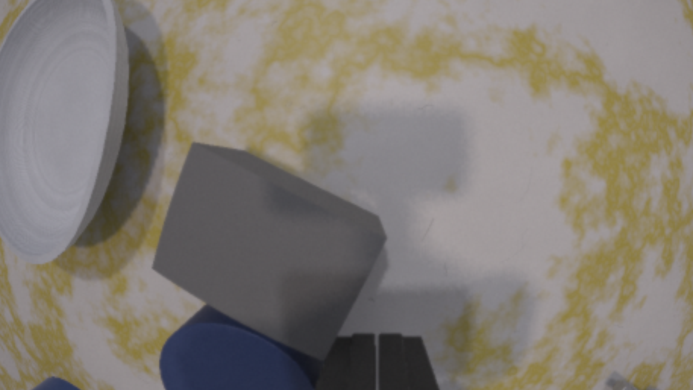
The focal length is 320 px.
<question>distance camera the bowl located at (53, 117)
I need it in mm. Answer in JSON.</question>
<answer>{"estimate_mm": 98}</answer>
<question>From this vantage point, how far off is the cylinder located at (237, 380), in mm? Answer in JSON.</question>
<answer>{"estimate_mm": 69}</answer>
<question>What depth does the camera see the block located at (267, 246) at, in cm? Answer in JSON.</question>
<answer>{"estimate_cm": 6.7}</answer>
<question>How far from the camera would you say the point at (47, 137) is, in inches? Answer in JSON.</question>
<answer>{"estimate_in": 3.9}</answer>
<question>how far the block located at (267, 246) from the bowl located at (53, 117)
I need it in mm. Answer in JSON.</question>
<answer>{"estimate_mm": 129}</answer>
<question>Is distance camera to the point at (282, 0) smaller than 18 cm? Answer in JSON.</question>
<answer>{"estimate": true}</answer>
